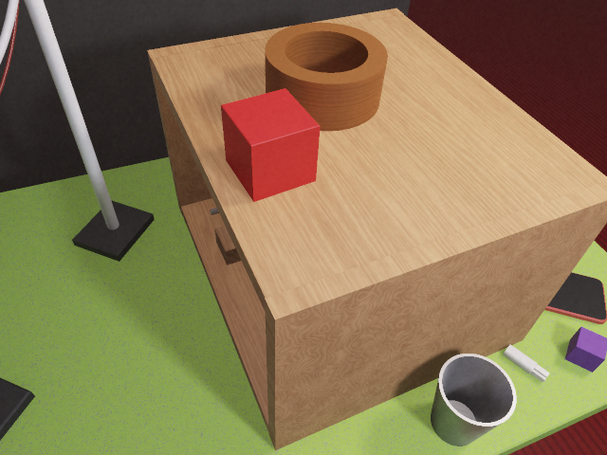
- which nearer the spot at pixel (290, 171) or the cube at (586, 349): The spot at pixel (290, 171)
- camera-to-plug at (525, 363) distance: 55 cm
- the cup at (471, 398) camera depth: 51 cm
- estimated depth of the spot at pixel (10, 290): 60 cm
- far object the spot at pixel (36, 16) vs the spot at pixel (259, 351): The spot at pixel (259, 351)
